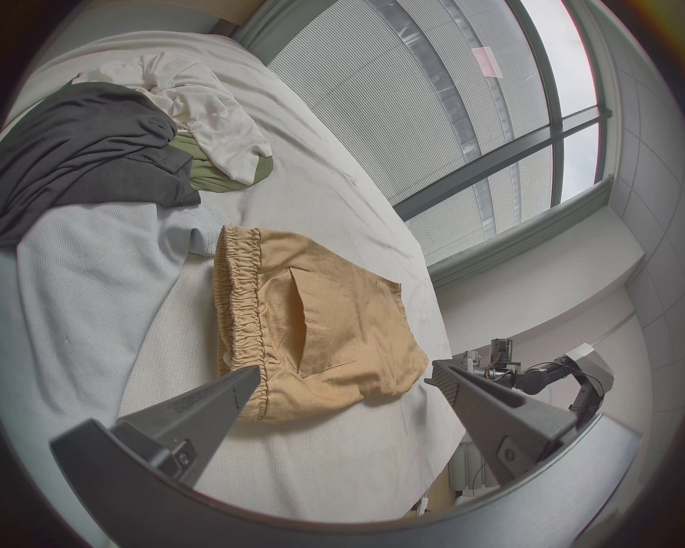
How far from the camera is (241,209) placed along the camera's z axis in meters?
0.220

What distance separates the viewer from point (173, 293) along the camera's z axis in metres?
0.125

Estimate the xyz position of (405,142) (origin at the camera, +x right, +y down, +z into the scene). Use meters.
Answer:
(0.414, -0.861, 1.017)

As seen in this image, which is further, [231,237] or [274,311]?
[274,311]

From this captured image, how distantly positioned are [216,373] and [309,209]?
0.309 metres

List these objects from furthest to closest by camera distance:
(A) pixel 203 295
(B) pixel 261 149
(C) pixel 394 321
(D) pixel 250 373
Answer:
(C) pixel 394 321 > (B) pixel 261 149 > (A) pixel 203 295 > (D) pixel 250 373

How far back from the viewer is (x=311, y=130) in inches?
22.70

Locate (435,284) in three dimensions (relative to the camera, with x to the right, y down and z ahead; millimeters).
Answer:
(1021, 115, 1880)

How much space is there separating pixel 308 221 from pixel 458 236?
5.378 feet

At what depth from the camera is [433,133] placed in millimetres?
953

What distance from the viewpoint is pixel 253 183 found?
24.9cm

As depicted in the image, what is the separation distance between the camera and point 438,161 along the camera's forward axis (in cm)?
110.5

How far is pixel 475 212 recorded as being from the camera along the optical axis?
1.299 metres

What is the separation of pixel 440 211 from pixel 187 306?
1.600m

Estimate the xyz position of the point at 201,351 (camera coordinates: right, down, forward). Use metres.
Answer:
(-0.120, 0.066, 0.127)

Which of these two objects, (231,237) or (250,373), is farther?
(231,237)

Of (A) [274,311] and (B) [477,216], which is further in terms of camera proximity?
(B) [477,216]

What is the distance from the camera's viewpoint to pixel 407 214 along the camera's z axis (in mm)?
1359

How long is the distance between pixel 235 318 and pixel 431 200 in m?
1.468

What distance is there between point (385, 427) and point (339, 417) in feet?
0.420

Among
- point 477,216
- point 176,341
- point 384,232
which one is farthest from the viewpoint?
point 477,216

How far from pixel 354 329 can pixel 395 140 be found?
4.066 feet

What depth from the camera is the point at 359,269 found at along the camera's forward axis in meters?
0.373
